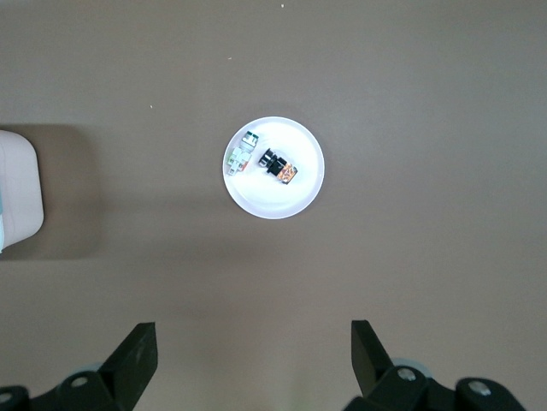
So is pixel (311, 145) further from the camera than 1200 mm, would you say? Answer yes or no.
no

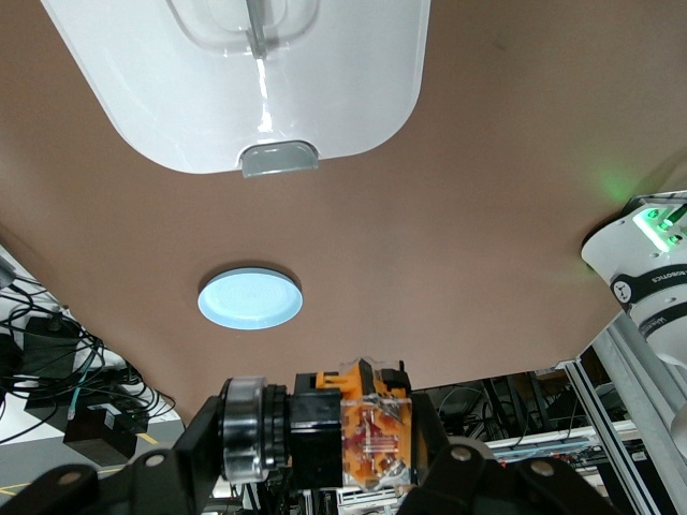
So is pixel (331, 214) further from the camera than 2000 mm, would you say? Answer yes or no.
no

